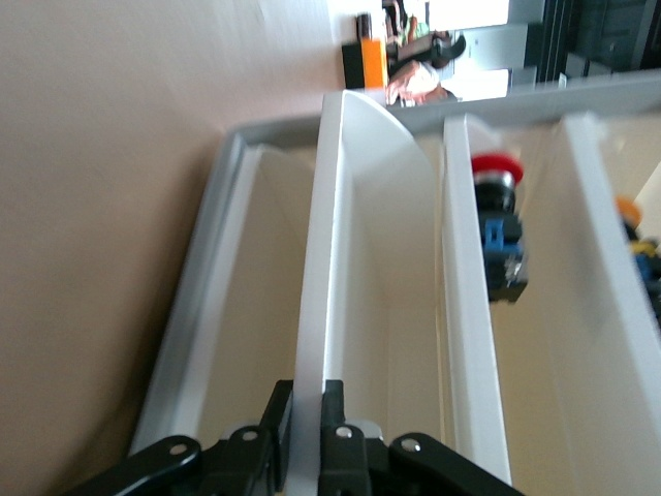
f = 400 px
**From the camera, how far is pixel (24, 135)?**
Pixel (24, 135) sits 13.6 cm from the camera.

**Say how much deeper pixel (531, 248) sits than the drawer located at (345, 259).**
The distance from the camera to pixel (531, 248) exceeds that to the drawer located at (345, 259) by 6.1 cm.

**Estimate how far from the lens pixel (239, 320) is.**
The distance from the camera to pixel (239, 320) is 23.6 cm.

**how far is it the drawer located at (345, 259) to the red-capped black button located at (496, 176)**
The estimated distance from the red-capped black button located at (496, 176) to the drawer located at (345, 259) is 9.3 cm.

